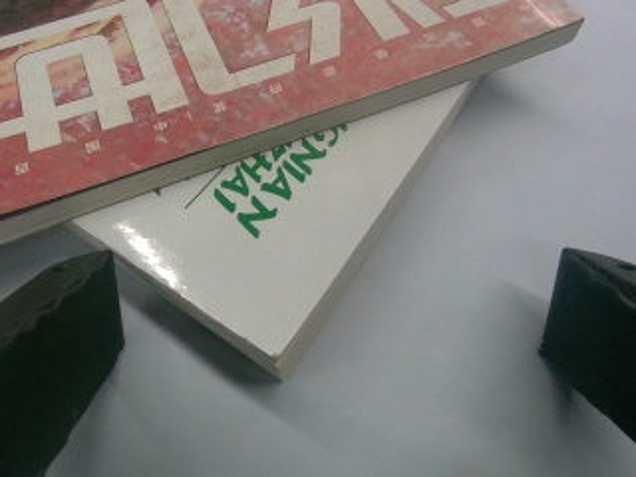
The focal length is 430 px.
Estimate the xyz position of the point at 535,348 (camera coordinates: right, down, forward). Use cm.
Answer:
(4.7, 2.4, 9.6)

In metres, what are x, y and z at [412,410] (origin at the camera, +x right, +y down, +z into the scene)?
(0.019, 0.035, 0.089)

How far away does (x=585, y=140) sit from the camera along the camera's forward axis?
0.403 feet

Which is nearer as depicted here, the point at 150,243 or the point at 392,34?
the point at 150,243

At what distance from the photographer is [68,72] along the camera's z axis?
9.6 cm

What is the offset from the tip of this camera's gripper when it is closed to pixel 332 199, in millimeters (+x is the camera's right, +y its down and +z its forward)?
(1, -14, -23)

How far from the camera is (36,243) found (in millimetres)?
104

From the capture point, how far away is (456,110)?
107 mm

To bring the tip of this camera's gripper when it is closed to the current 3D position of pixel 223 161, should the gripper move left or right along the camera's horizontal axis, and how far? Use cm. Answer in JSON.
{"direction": "left", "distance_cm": 2.2}

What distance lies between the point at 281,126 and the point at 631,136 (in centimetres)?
10.0

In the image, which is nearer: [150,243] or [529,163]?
[150,243]

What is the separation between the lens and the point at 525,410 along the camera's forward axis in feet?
0.30

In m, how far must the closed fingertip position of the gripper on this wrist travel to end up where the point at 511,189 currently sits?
0.05

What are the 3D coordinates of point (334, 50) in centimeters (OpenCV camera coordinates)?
(0.4, -4.4, 10.1)

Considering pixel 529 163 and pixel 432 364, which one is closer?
pixel 432 364

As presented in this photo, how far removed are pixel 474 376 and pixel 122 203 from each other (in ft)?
0.27

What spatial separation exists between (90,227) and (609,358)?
96mm

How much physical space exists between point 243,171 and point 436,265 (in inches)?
1.96

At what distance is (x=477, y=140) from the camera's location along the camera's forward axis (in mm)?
121

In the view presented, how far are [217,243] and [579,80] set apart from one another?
0.393ft

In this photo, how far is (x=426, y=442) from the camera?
87 mm

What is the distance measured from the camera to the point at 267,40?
102 millimetres

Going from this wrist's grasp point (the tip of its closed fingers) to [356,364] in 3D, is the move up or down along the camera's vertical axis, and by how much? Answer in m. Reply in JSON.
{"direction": "down", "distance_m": 0.021}

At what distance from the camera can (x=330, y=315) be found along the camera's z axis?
0.320ft

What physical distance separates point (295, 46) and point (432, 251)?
0.192 ft
